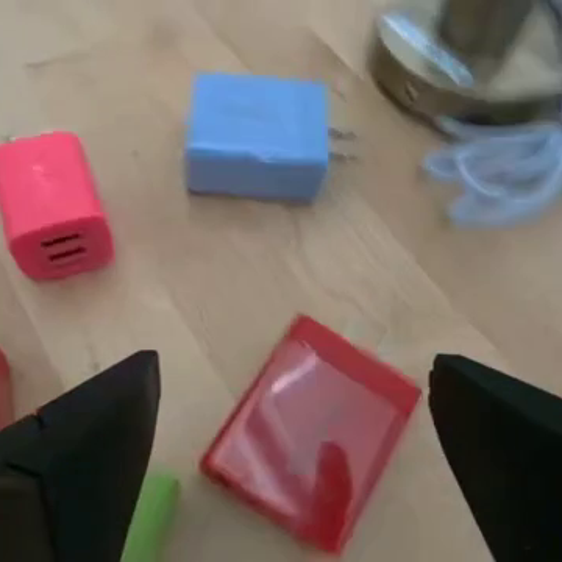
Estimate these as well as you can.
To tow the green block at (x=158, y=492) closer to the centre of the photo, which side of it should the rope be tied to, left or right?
Right.

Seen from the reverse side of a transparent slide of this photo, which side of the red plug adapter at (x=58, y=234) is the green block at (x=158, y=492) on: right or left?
Left.

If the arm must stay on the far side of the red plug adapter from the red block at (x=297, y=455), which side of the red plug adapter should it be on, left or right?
Left.

